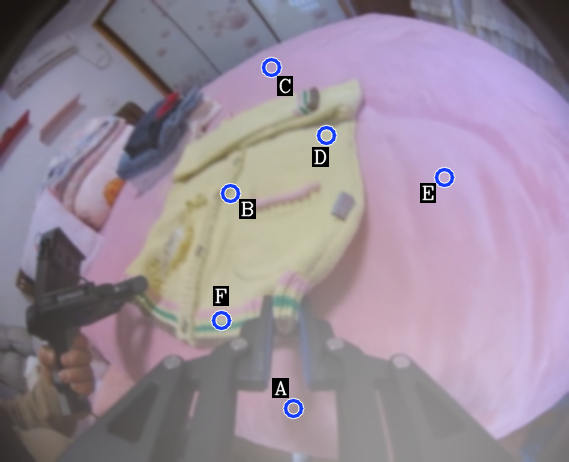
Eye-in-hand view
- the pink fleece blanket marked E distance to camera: 0.127 metres
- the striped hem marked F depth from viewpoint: 0.162 metres
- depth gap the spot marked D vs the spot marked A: 0.098 metres
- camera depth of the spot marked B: 0.237 metres
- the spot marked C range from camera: 0.550 metres
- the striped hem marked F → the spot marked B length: 0.141 metres
